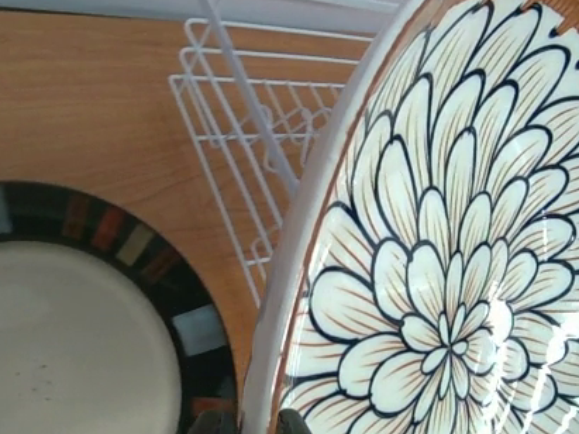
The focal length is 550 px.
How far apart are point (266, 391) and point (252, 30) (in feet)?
1.844

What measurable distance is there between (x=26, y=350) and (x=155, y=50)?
1.020 ft

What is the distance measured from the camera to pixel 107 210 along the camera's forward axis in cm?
32.7

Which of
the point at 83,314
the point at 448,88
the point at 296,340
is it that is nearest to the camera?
the point at 296,340

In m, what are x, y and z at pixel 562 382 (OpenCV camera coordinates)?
(0.098, 0.060, 0.203)

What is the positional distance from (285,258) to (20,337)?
0.251m

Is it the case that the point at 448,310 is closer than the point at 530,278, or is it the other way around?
the point at 448,310

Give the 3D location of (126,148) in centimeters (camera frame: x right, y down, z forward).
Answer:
(-12.7, -5.3, 42.2)

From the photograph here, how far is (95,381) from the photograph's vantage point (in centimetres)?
29.1

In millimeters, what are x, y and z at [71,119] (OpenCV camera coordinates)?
(-165, -74, 406)

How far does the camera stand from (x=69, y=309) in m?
0.301

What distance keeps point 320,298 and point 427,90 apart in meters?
0.055

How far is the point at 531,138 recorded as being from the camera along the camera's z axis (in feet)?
0.571

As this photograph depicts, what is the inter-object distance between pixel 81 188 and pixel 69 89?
0.090 m

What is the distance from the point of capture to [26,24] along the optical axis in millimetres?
427

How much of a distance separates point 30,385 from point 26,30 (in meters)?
0.291

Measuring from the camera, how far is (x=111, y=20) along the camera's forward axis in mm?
482

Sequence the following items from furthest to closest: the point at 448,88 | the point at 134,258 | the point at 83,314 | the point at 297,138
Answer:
the point at 297,138
the point at 134,258
the point at 83,314
the point at 448,88

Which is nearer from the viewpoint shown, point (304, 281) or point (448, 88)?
point (304, 281)

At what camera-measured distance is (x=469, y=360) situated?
0.173m

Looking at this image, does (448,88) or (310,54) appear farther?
(310,54)

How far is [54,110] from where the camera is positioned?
0.402 m

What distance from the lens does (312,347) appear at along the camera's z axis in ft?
0.393
